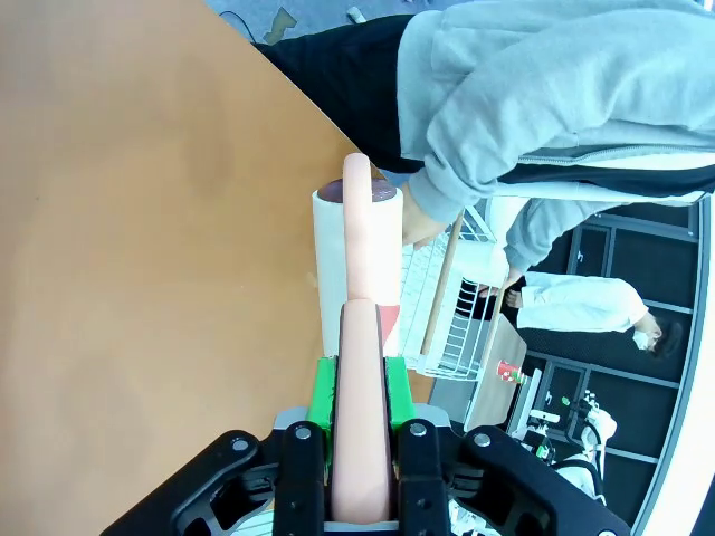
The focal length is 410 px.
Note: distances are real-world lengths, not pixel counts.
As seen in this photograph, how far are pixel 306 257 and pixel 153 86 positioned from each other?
11.96 inches

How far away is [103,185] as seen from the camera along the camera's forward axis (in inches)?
12.00

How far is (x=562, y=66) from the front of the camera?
0.351 metres

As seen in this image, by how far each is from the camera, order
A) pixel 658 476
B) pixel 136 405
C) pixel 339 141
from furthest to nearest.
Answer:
pixel 658 476, pixel 339 141, pixel 136 405

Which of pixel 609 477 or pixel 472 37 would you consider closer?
pixel 472 37

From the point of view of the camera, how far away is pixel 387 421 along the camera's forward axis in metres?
0.114

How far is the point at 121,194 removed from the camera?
321 millimetres

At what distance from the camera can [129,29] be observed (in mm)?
283

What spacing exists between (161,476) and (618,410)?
15.427 ft

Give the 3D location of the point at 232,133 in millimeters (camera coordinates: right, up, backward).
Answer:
(-136, 155, -414)

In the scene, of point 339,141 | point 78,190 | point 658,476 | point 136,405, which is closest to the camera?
point 78,190

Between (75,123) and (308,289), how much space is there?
0.377m

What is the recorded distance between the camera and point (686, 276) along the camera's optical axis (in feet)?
11.818

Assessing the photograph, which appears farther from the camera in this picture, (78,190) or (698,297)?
(698,297)

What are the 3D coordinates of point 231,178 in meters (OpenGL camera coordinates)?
(-0.138, 0.106, -0.425)

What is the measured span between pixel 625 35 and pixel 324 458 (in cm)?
47.0

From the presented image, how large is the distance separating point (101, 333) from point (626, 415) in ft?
15.817

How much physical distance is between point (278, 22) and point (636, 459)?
4941mm

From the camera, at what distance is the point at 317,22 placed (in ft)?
5.007

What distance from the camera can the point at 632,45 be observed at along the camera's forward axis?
12.04 inches

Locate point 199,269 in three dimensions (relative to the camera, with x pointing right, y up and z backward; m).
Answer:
(-0.168, 0.005, -0.411)

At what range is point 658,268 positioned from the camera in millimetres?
3850
